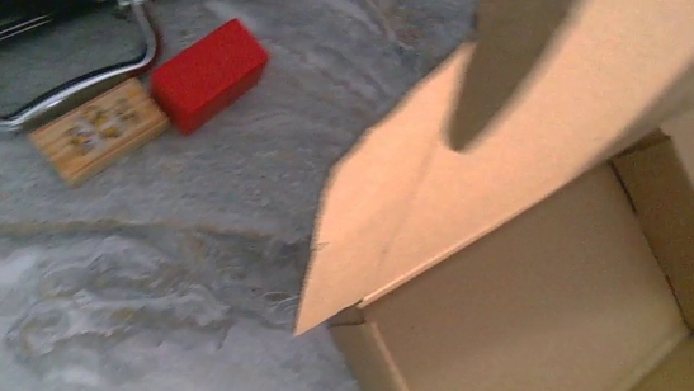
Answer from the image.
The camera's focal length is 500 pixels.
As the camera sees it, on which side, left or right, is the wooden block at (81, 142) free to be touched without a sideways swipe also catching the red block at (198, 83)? left
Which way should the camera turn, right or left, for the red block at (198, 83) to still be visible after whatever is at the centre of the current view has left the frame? left
